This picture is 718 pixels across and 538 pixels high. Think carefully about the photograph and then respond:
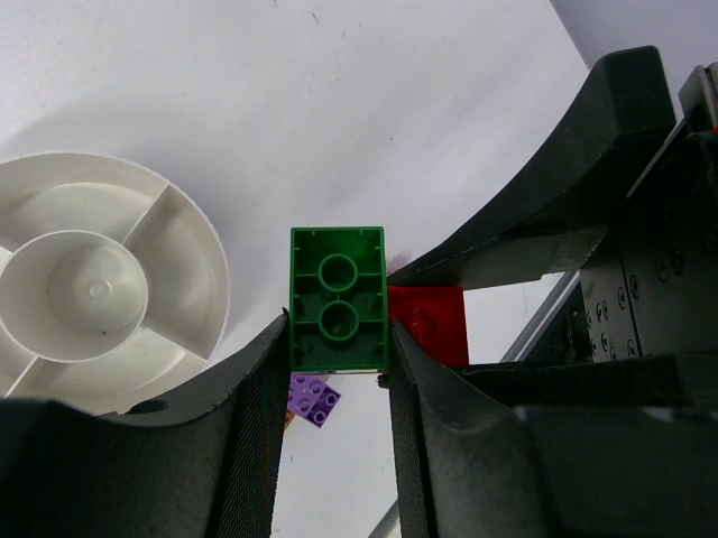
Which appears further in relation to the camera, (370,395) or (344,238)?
(370,395)

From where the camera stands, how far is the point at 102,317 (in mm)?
290

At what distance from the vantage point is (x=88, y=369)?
11.39 inches

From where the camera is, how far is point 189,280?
1.033 ft

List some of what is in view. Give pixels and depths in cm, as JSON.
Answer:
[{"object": "green lego", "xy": [338, 315], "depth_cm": 14.6}, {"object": "red lego", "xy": [432, 318], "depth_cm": 16.5}]

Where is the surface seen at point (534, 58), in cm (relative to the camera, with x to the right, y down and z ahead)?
(19.8, -23.8, 48.5)

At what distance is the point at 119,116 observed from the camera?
1.035 feet

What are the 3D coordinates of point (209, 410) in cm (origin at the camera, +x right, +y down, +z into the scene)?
(-2.4, 2.3, 7.1)

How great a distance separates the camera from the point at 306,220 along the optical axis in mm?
374

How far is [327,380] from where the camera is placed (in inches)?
14.97

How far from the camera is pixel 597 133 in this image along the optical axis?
9.1 cm

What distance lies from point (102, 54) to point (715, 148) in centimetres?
36.5

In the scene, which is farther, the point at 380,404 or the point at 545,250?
the point at 380,404

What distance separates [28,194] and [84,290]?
6.7 centimetres

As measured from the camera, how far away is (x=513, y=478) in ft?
0.124

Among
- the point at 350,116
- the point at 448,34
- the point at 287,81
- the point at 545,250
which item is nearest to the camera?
the point at 545,250

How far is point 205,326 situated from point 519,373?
0.224 meters

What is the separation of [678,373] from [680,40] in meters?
0.577
